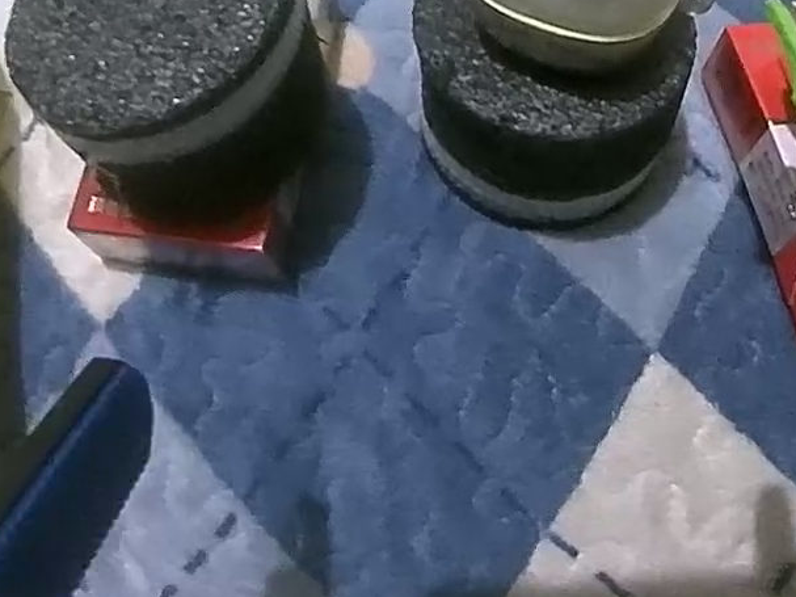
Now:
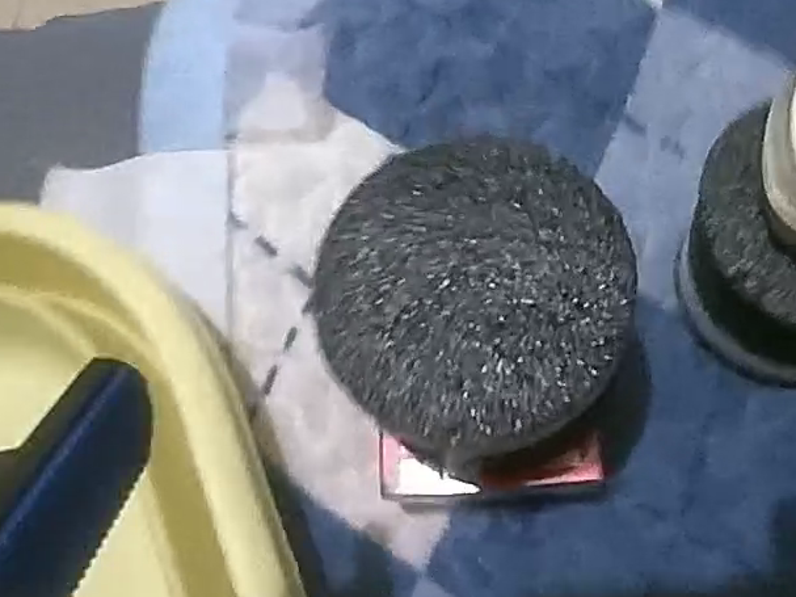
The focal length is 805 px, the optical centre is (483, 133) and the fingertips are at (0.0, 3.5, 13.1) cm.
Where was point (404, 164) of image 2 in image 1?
out of view
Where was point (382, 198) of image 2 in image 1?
out of view
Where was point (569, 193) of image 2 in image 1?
out of view
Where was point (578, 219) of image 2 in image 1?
out of view
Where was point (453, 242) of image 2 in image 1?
out of view
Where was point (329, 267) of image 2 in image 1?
out of view
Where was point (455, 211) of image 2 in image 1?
out of view
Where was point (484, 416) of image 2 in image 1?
[107, 107]
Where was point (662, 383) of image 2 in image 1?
[379, 190]
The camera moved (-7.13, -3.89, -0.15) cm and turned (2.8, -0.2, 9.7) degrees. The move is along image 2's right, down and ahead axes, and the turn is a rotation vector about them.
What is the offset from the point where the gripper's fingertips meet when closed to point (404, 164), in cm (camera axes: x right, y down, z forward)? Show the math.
Same point in image 1: out of view, so can't triangulate
Depth ≈ 17.0 cm
Right of the camera = (x − centre x) × depth ÷ focal length = (404 − 483) × 17.0 ÷ 805 = -1.7 cm
Down from the camera = (y − centre y) × depth ÷ focal length = (164 − 133) × 17.0 ÷ 805 = 0.7 cm
Offset = (right, down, depth) − fingertips = (-1.7, 0.7, 17.0) − (0.0, 3.5, 13.1) = (-1.7, -2.8, 3.9) cm
Between the fingers? no
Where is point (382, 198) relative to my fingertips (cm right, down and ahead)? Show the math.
Same point in image 1: out of view, so can't triangulate
Depth ≈ 16.7 cm
Right of the camera = (x − centre x) × depth ÷ focal length = (382 − 483) × 16.7 ÷ 805 = -2.1 cm
Down from the camera = (y − centre y) × depth ÷ focal length = (198 − 133) × 16.7 ÷ 805 = 1.3 cm
Offset = (right, down, depth) − fingertips = (-2.1, 1.3, 16.7) − (0.0, 3.5, 13.1) = (-2.1, -2.2, 3.6) cm
Between the fingers? no
